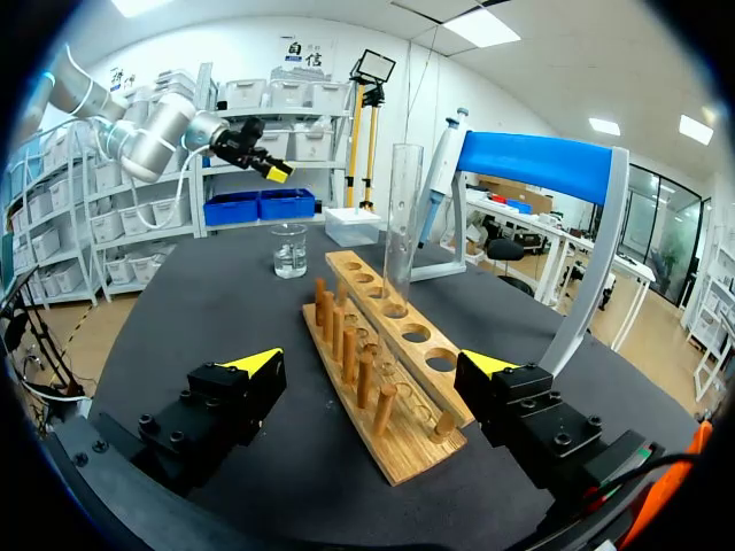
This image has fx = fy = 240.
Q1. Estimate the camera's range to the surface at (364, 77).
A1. Close to 1.333 metres.

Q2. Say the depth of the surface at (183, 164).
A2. It's 1.291 metres away.

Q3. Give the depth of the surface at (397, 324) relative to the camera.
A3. It's 0.176 metres away.

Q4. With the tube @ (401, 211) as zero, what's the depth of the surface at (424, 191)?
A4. Close to 0.220 metres.

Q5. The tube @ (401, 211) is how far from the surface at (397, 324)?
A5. That's roughly 0.081 metres.

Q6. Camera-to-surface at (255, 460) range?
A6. The depth is 0.126 metres.

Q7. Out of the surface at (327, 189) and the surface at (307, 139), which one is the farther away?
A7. Looks like the surface at (327, 189).

